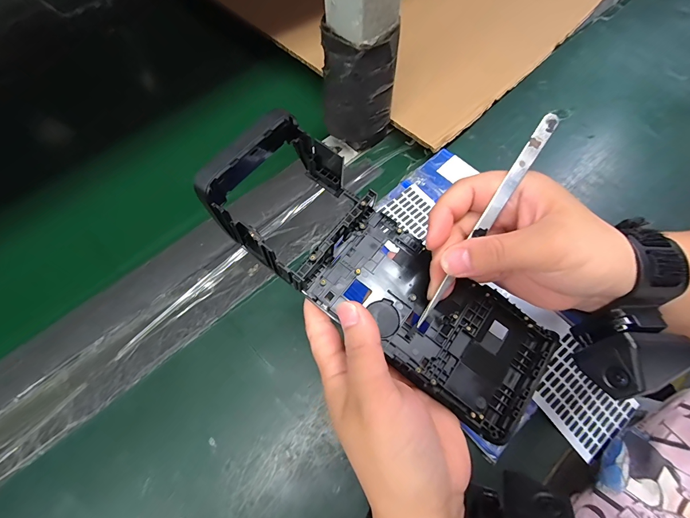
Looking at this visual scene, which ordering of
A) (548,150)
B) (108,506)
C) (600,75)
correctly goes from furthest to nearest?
1. (600,75)
2. (548,150)
3. (108,506)

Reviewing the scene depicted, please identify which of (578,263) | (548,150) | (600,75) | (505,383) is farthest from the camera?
(600,75)

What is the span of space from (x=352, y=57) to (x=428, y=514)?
28.5cm

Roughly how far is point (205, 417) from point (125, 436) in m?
0.061

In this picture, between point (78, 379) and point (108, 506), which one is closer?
point (108, 506)

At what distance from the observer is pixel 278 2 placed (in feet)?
1.315

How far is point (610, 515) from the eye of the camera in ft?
0.641

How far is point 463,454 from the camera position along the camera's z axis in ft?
0.569

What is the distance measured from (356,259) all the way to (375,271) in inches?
0.56

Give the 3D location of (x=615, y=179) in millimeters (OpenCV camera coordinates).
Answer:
(276, -82, 343)

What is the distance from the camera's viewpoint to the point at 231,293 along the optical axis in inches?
11.69

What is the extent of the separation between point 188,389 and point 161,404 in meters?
0.023

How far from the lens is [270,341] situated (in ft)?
0.916

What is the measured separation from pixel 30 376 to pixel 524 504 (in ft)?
1.194

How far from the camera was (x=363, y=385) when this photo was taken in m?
0.158

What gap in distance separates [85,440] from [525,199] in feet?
1.140

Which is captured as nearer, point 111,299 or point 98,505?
point 98,505

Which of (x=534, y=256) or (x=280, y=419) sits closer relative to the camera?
(x=534, y=256)

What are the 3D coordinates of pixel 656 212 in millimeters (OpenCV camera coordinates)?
(303, -45, 326)

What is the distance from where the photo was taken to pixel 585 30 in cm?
43.8

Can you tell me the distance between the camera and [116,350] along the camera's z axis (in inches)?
10.92

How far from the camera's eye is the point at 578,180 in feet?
1.122

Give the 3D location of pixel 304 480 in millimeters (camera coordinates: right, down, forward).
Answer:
(-29, 160, 241)
